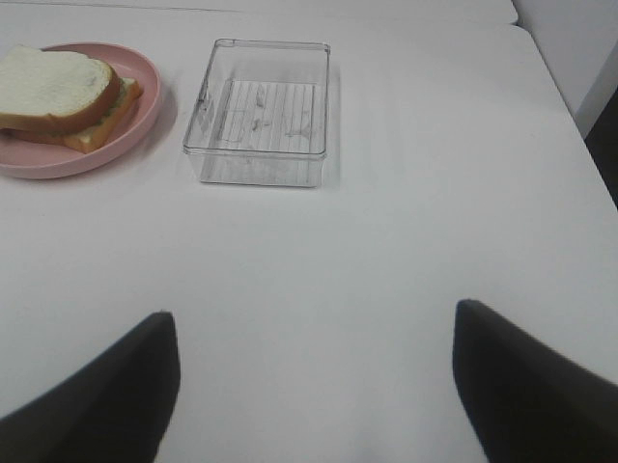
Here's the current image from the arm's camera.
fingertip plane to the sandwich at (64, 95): 38.7cm
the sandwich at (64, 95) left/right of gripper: left
